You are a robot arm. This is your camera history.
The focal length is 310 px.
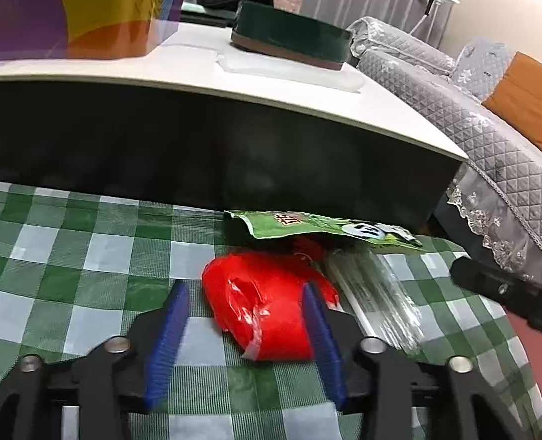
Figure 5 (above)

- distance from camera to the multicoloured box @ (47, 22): 14 cm.
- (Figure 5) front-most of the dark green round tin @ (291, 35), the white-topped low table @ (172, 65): The white-topped low table.
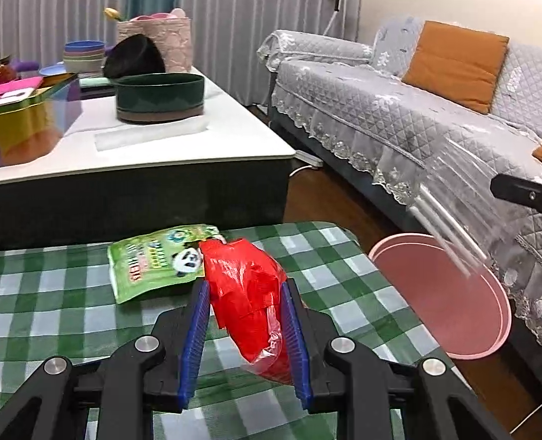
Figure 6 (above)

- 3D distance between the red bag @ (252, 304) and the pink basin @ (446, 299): 50 cm.
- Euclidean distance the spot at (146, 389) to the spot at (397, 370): 7 cm.
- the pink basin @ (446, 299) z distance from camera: 48 cm.
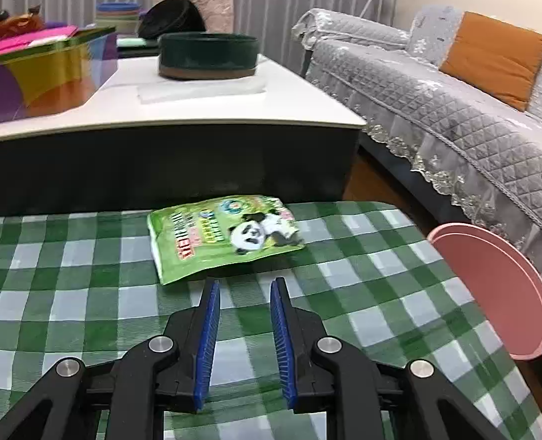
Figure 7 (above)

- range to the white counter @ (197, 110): 27 cm.
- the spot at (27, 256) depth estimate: 22 cm.
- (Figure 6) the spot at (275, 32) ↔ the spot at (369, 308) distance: 171 cm.
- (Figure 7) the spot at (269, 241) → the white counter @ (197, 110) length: 14 cm.
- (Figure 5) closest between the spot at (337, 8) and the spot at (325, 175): The spot at (325, 175).
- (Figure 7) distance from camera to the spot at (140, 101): 27 cm.
